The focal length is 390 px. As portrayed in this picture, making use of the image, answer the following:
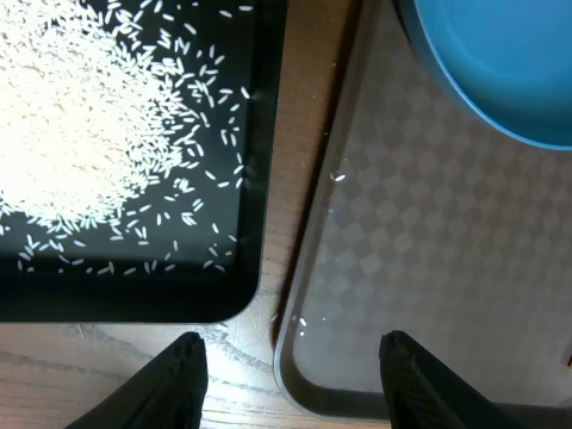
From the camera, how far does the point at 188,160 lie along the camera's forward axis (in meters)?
0.21

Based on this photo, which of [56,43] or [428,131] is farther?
[428,131]

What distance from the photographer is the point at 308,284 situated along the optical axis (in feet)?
0.80

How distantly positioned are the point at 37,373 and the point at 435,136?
0.910ft

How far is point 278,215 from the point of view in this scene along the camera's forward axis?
23.2 centimetres

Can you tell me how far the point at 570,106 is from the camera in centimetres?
22.8

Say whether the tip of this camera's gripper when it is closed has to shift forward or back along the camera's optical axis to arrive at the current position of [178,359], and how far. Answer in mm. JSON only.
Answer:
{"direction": "back", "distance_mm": 19}

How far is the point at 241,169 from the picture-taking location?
0.22m

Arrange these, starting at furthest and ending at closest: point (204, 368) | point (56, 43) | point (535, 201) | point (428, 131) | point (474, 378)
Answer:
point (474, 378) → point (535, 201) → point (428, 131) → point (56, 43) → point (204, 368)

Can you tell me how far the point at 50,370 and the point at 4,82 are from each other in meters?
0.16

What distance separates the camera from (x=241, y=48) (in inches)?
8.09

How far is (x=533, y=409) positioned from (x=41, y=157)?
0.39 metres

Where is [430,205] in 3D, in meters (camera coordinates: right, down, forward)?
(0.093, -0.006, 0.247)

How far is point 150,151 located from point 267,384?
0.542 ft

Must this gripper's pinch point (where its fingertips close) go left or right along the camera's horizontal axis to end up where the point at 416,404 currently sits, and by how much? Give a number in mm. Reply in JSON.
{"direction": "right", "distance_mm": 24}

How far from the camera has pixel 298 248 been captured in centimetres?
23.9

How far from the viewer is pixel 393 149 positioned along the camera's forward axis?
23.4 cm

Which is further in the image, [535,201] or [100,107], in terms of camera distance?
[535,201]

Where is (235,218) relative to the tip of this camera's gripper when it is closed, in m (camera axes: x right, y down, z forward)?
(-0.029, -0.031, 0.131)

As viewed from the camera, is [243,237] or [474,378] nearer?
[243,237]

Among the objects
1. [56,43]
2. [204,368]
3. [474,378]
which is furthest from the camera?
[474,378]

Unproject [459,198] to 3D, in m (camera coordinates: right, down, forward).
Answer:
(0.113, -0.010, 0.250)

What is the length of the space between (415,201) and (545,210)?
3.93 inches

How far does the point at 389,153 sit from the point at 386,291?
91mm

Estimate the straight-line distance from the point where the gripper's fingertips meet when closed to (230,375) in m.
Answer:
0.17

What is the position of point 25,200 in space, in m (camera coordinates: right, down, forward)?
(-0.137, -0.007, 0.203)

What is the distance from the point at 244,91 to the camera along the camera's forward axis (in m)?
0.21
